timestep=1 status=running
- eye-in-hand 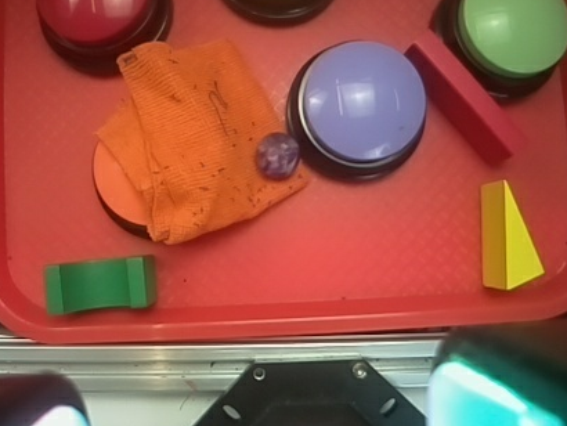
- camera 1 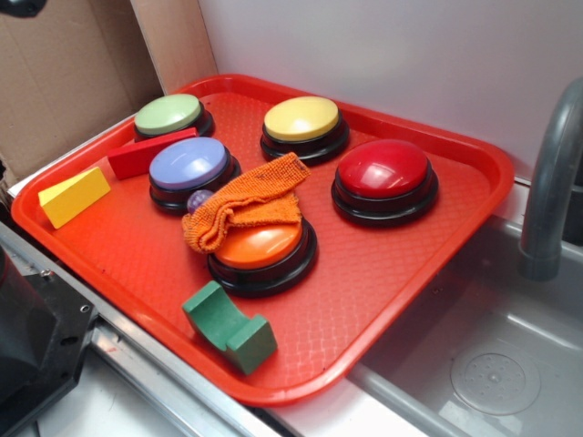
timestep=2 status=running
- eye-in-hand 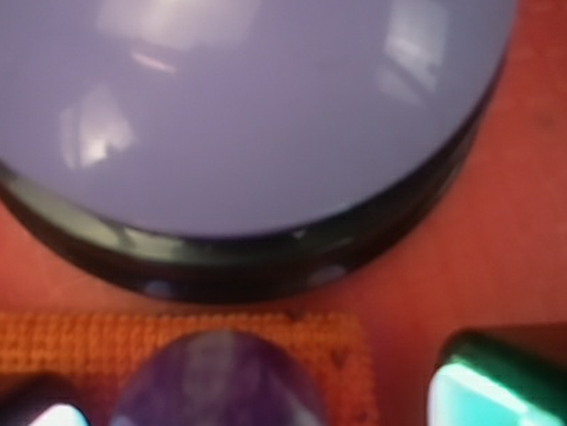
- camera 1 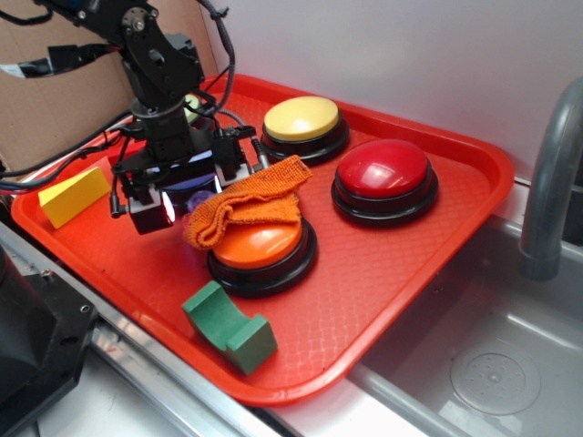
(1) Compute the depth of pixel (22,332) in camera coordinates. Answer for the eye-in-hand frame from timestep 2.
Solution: Its depth is about 6.4cm.
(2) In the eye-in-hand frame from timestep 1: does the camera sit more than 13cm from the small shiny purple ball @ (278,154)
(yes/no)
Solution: yes
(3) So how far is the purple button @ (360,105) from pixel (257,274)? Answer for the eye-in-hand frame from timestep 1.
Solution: Roughly 11.7cm in a straight line.
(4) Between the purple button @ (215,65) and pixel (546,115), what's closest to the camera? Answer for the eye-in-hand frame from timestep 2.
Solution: The purple button @ (215,65), it seems.
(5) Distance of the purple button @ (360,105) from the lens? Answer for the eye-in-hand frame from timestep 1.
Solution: Depth: 26.2cm.
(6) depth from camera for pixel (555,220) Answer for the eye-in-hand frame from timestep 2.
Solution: 8.3cm from the camera.
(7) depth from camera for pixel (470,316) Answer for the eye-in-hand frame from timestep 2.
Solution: It's roughly 7.9cm from the lens.
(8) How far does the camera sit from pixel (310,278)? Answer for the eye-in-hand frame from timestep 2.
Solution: Close to 6.7cm.
